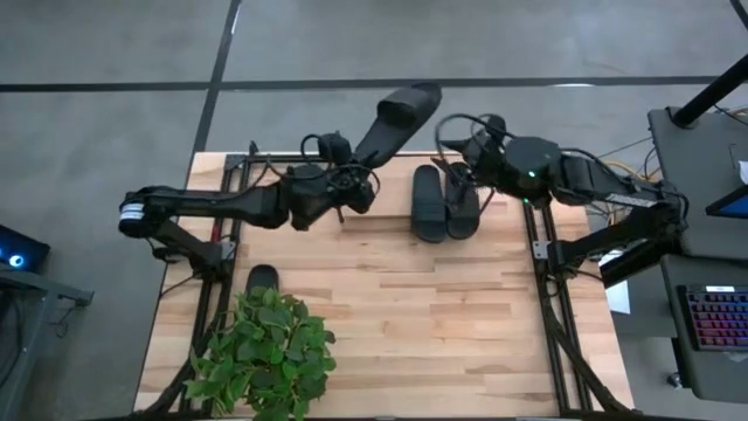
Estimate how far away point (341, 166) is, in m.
0.704
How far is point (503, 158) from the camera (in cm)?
62.9
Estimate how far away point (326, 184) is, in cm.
68.5
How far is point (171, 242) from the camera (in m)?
0.778
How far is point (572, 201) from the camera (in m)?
0.580
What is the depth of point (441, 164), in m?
0.693
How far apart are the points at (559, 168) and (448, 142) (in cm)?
20.4
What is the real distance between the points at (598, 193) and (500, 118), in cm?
20.2
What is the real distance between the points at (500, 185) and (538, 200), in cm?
6.4
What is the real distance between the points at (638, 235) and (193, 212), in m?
0.837
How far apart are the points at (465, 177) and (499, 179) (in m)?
0.060
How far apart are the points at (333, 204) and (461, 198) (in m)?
0.234
